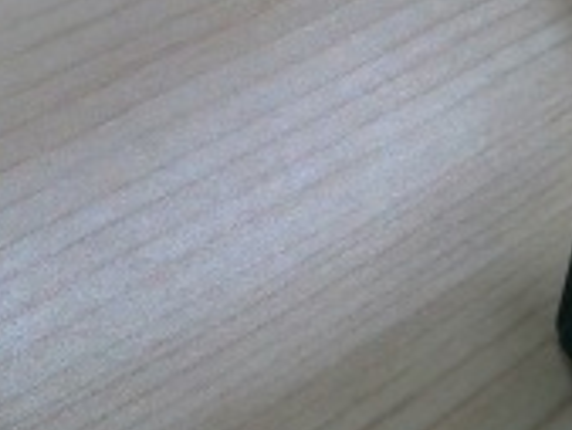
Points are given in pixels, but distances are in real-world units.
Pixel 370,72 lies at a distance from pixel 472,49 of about 0.7in.
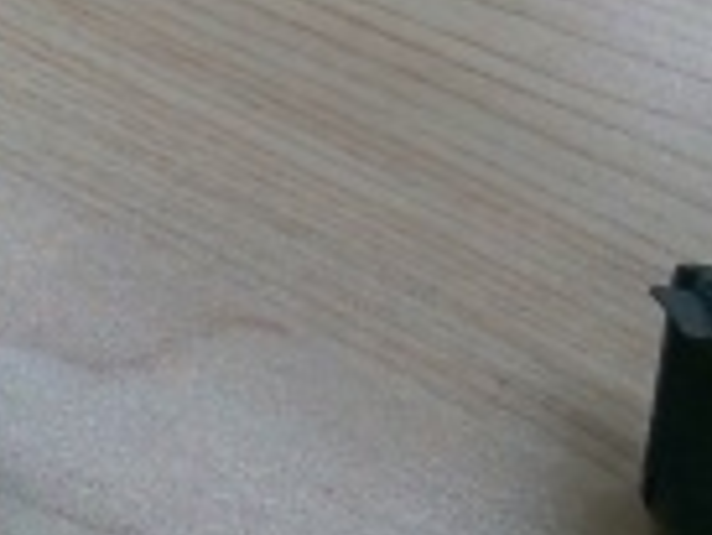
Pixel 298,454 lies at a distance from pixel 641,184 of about 1.9in.
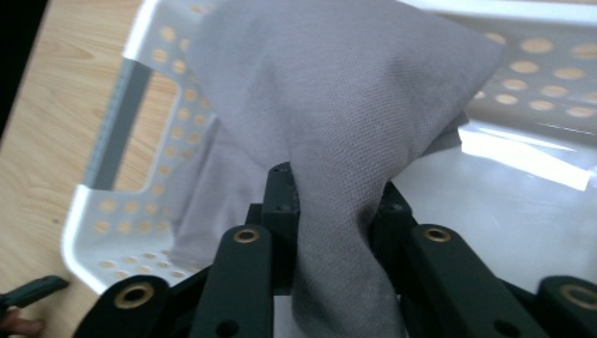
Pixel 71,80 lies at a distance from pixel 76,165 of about 4.0in.
